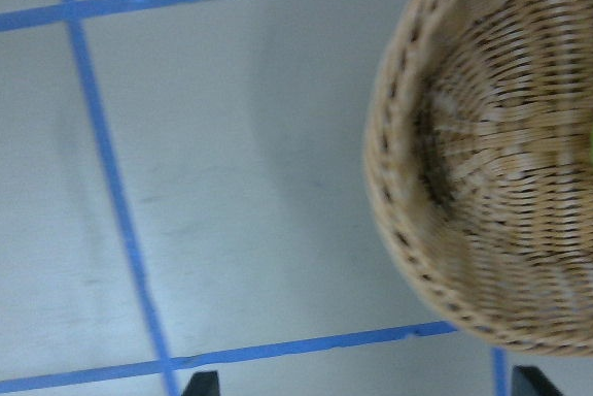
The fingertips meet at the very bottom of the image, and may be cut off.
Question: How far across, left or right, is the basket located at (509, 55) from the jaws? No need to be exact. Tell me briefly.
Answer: It comes to 96 millimeters right.

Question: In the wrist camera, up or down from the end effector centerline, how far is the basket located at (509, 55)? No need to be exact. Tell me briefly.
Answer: Shift 134 millimeters up to line up.

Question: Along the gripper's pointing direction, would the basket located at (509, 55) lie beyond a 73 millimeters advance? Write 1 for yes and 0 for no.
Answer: 1

